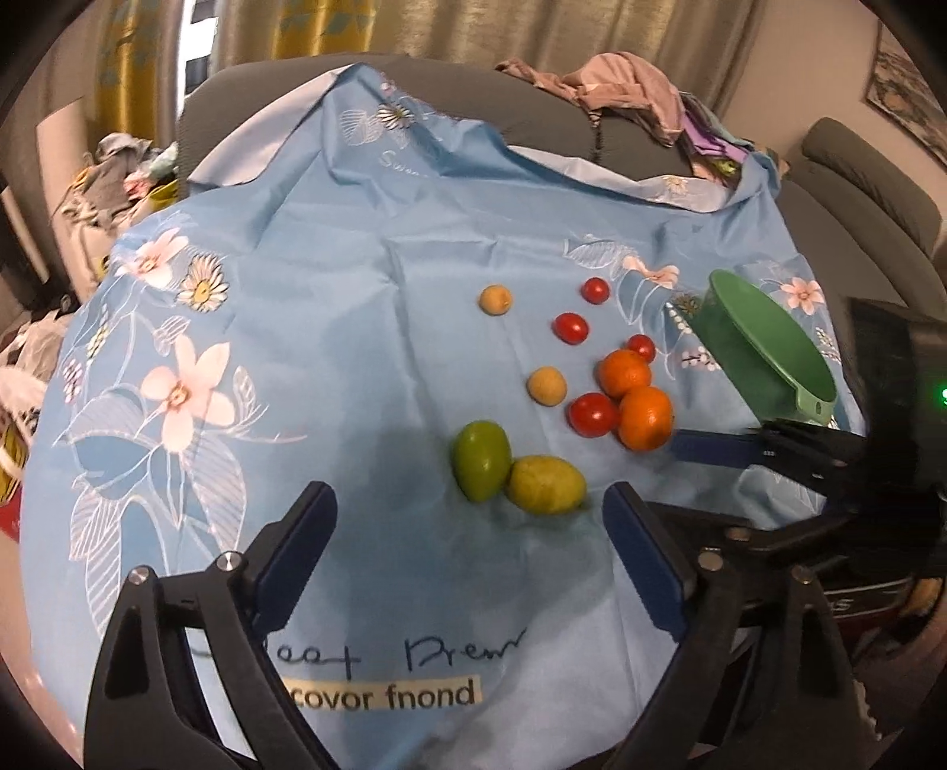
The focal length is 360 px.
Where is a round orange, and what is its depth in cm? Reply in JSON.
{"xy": [646, 423], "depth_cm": 22.0}
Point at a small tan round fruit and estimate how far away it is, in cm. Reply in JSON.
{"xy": [547, 386], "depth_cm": 24.3}
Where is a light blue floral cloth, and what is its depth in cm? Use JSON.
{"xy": [281, 330], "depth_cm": 23.7}
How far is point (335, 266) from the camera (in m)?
0.259
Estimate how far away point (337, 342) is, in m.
0.235
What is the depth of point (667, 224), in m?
0.531
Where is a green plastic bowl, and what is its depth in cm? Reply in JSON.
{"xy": [761, 349], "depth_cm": 23.7}
